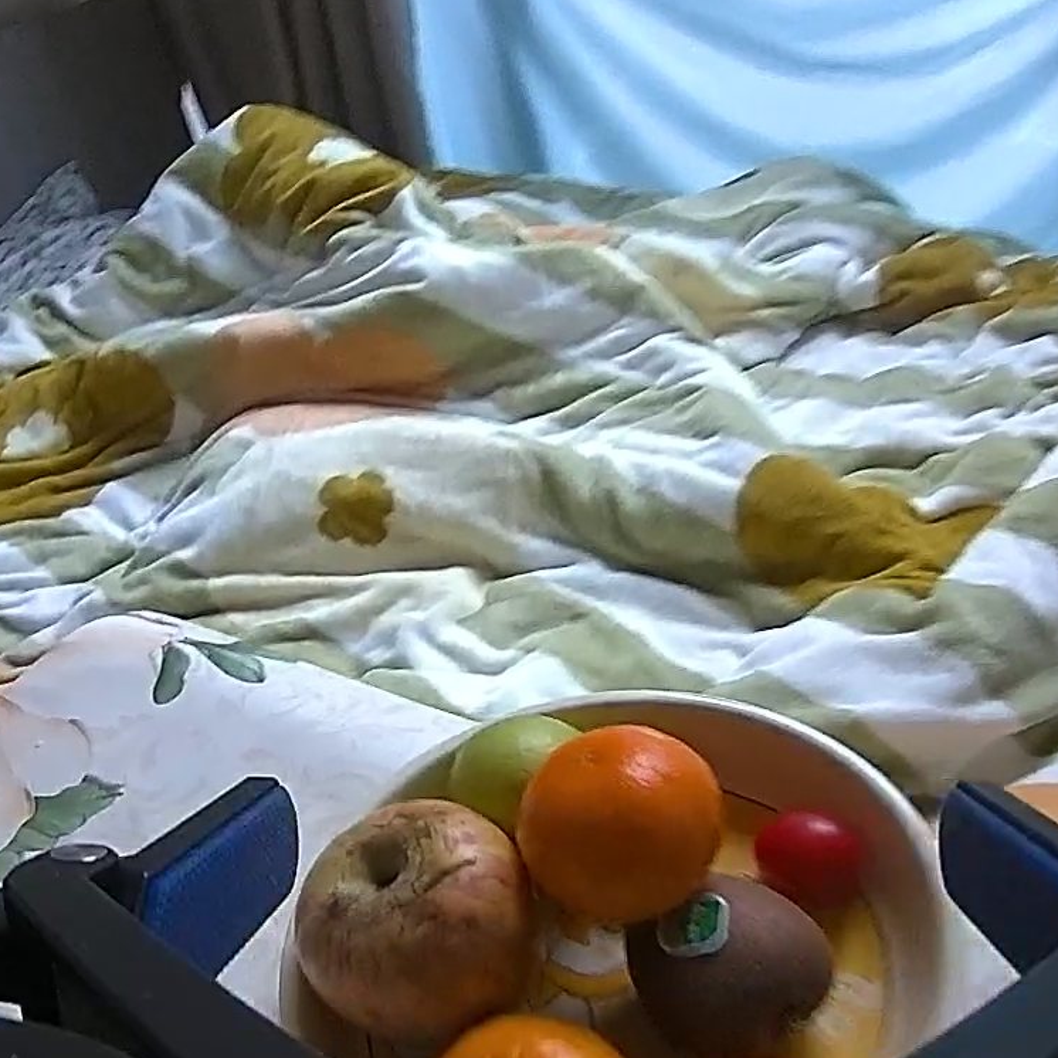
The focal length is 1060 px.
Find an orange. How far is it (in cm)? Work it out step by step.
Pixel: (623, 810)
Endpoints: (571, 911), (668, 736)
Span in pixels = sqrt((668 - 571)**2 + (911 - 736)**2) = 200 px
Real span ~ 5.4 cm
Distance = focal length * real span / span in pixels = 1060 * 5.4 / 200 = 28.6 cm
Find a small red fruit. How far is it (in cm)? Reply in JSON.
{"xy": [804, 855], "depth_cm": 30.8}
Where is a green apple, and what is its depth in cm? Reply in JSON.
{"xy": [489, 772], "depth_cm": 31.8}
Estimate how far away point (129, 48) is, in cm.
143.6
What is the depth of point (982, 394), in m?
0.885
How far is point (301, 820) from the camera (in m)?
0.373
